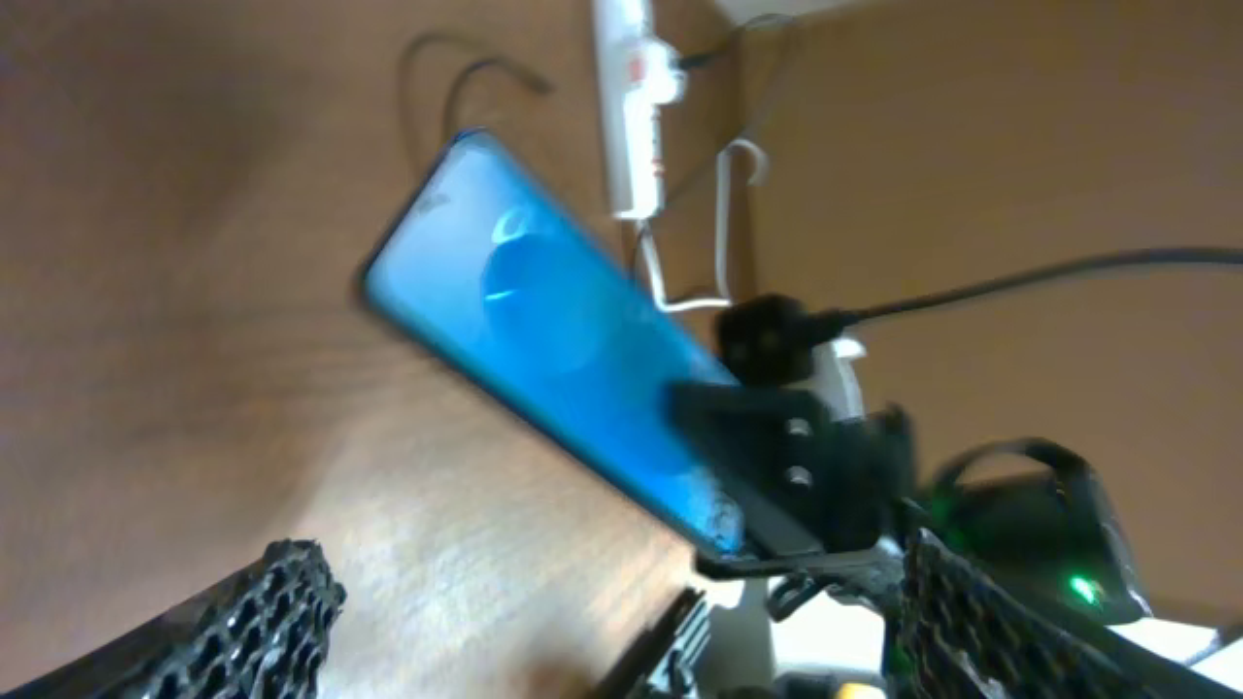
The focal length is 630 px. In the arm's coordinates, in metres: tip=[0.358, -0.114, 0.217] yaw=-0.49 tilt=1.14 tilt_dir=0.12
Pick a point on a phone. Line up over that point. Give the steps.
Phone: at (494, 282)
Where the gripper would land: (4, 474)
Gap right in the picture ≈ 0.053 m
Gap up in the picture ≈ 0.061 m
Picture right, in the arm's axes = (cos(yaw), sin(yaw)) = (cos(-0.49), sin(-0.49)) = (0.882, -0.471)
Picture up, in the arm's axes = (-sin(yaw), cos(yaw)) = (0.471, 0.882)
Move = gap right × picture right + gap up × picture up = 0.053 × (0.882, -0.471) + 0.061 × (0.471, 0.882) = (0.075, 0.029) m
New position = tip + move = (0.358, -0.114) + (0.075, 0.029) = (0.433, -0.085) m
Distance to move = √(0.075² + 0.029²) = 0.080 m
Lined up to begin with (within 0.02 m)? 0.080 ≥ 0.02, so no
